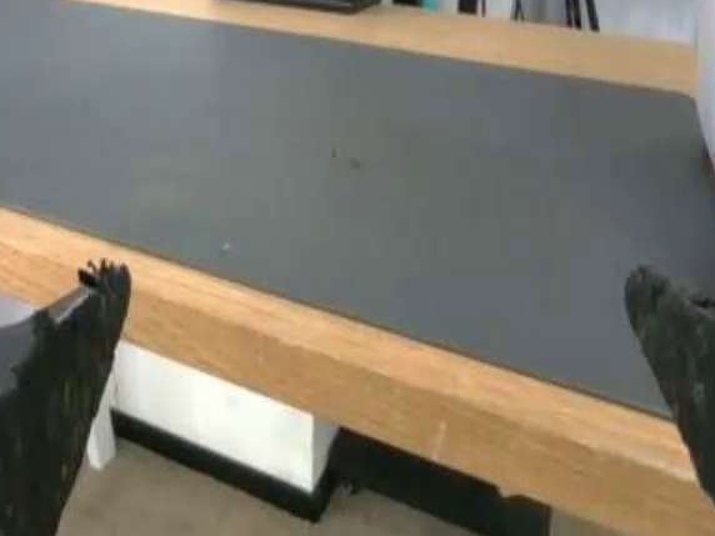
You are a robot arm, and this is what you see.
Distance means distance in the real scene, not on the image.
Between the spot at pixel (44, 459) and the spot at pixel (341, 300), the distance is 18.1 cm.
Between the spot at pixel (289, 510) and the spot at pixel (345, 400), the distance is 105.7 cm.
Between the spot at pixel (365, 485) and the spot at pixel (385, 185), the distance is 98.9 cm.
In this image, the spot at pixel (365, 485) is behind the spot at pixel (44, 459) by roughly 118.3 cm.
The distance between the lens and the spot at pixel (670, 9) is 274.9 cm.
